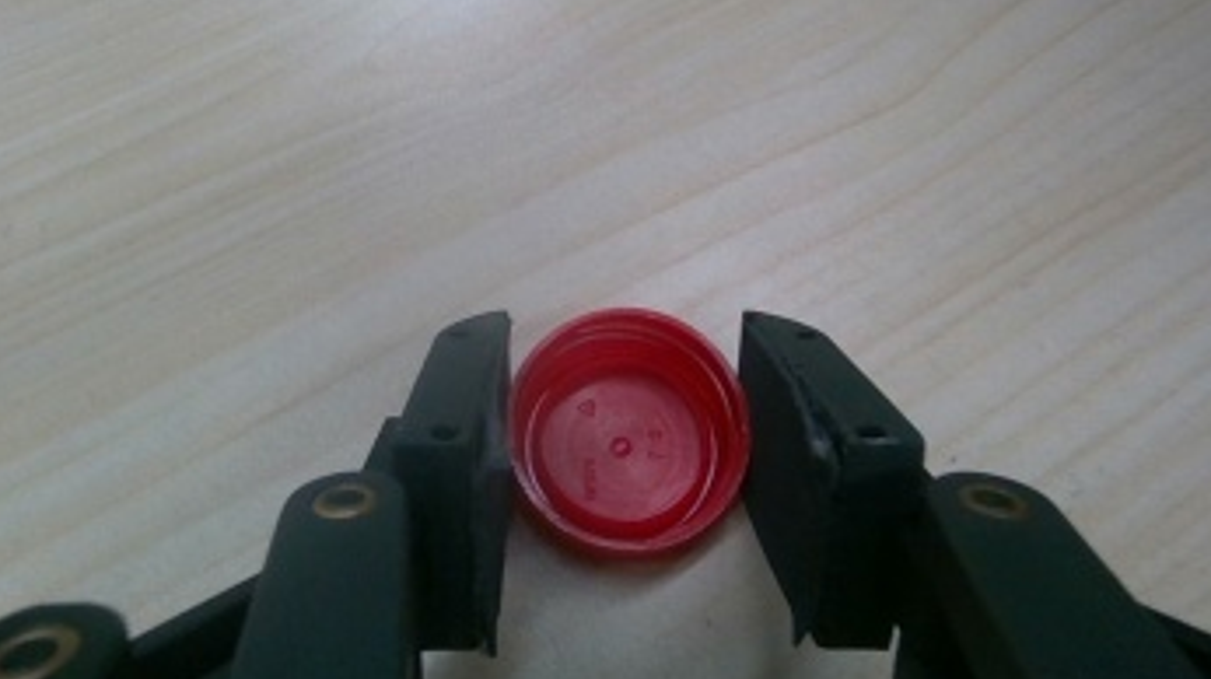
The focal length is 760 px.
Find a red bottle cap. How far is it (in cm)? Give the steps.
Pixel: (628, 393)
Edge pixels: (630, 309), (630, 554)
Span in pixels = 554 - 309 = 245 px
True span: about 3.2 cm
Depth = focal length * true span / span in pixels = 760 * 3.2 / 245 = 9.9 cm
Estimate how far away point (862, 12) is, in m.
0.154
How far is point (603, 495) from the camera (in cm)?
8.9
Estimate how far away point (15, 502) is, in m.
0.107
